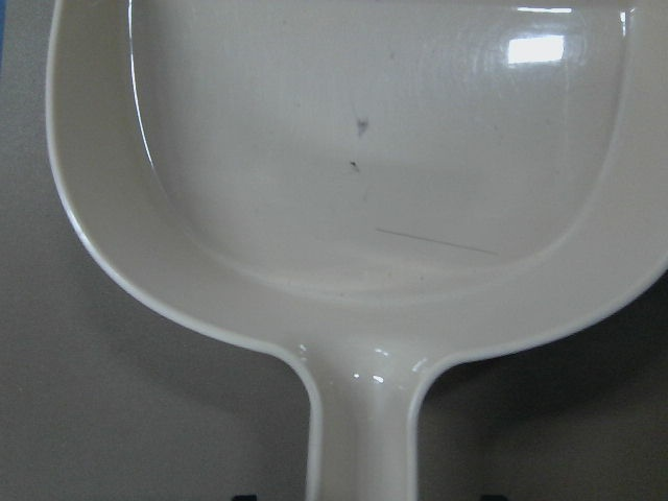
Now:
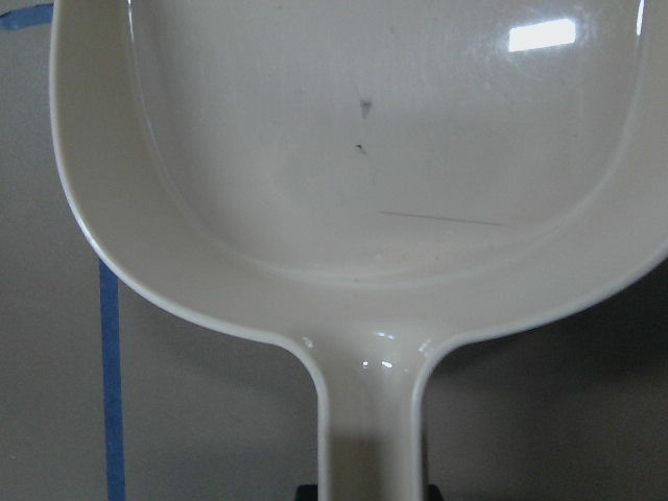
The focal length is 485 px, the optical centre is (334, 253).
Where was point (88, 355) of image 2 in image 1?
out of view
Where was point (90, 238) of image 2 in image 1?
moved
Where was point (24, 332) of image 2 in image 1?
out of view
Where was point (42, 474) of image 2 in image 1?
out of view
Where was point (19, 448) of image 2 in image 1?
out of view
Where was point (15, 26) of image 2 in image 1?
out of view
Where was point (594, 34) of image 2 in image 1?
out of view
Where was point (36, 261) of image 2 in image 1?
out of view
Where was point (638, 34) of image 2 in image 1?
out of view
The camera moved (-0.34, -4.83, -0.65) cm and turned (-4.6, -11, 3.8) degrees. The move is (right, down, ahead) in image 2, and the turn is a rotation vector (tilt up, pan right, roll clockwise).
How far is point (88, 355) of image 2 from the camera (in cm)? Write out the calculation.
Same point in image 1: out of view, so can't triangulate
Estimated depth ~ 24.0 cm
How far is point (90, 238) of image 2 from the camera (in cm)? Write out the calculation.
Same point in image 1: it moved, so can't triangulate
Estimated depth ~ 16.7 cm
